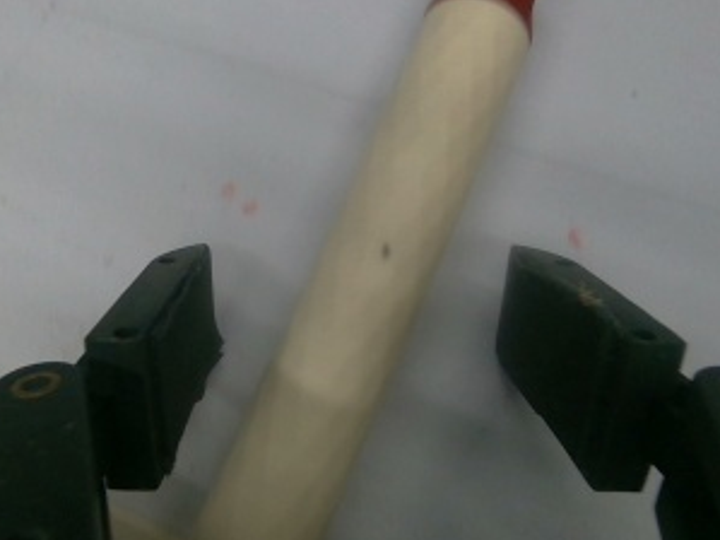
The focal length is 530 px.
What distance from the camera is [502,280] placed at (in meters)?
0.116

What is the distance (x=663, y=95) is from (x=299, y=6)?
9.2cm

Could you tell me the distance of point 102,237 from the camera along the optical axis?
0.361ft

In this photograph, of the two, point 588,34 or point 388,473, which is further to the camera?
point 588,34

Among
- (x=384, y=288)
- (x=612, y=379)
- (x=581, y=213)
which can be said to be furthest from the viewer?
(x=581, y=213)

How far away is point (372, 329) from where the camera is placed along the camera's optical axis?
0.324 ft

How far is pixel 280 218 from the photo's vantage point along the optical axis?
0.378ft

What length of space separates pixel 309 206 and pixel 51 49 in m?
0.076

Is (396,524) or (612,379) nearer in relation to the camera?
(612,379)

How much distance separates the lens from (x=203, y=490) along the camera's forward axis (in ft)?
0.325

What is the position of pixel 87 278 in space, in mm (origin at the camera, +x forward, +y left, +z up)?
(107, 58, -2)

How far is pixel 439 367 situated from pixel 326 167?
5.1 cm

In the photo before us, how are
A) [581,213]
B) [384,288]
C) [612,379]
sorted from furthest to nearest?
[581,213] > [384,288] > [612,379]

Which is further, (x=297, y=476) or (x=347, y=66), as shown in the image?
(x=347, y=66)

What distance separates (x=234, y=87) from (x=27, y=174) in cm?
5.1

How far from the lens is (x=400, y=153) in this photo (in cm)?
10.7

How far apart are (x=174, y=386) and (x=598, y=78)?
122 millimetres

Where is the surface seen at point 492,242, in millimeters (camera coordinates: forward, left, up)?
(118, -29, 6)

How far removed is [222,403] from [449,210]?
0.060 m

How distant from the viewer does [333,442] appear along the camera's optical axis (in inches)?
3.60

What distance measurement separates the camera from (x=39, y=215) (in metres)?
0.110

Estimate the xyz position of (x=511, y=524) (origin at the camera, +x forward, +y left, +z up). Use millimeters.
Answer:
(103, -29, -49)

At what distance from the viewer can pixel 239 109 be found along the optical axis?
0.399ft
